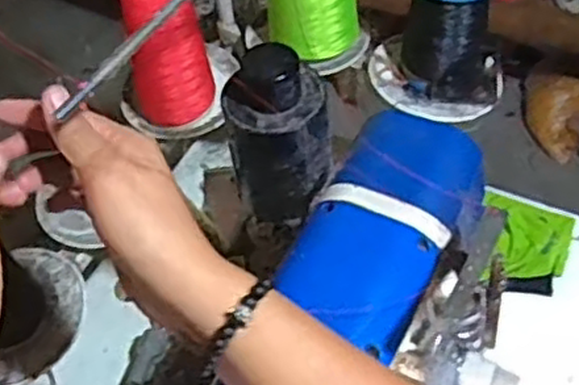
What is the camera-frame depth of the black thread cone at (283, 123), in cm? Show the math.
Opposite edges: (270, 42), (285, 226)
Real size across the view ≈ 13.3 cm
Size in the image = √((285 − 270)² + (226 − 42)²) = 185 px
Focal length ≈ 770 px
Distance from the camera = focal length × real size / size in the image = 770 × 13.3 / 185 = 55.4 cm
